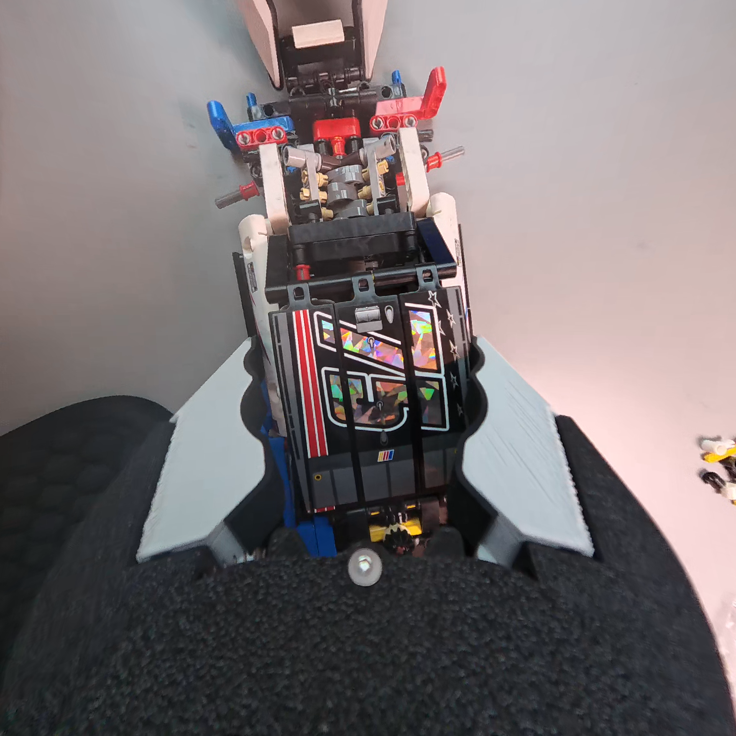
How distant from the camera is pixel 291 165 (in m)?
0.141

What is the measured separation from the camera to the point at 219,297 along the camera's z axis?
17.7 centimetres

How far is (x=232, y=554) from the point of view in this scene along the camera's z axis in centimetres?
6.4

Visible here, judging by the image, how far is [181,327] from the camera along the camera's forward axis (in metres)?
0.177

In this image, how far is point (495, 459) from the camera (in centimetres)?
7.6

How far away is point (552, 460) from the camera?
0.075 meters

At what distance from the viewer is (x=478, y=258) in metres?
0.185

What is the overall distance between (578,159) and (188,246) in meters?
0.234

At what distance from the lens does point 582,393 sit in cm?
19.4

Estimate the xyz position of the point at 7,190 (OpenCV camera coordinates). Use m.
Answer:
(-0.194, -0.095, 0.166)

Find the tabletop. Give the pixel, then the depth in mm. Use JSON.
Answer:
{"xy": [597, 199], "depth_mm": 187}

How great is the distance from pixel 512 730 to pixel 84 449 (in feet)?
0.664

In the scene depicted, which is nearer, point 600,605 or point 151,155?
point 600,605

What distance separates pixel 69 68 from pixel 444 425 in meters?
0.266

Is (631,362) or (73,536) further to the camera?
(631,362)

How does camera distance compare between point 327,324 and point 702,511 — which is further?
point 702,511

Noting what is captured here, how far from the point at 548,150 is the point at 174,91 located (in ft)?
0.704

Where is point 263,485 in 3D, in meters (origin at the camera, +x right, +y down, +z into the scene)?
(-0.023, 0.026, 0.069)
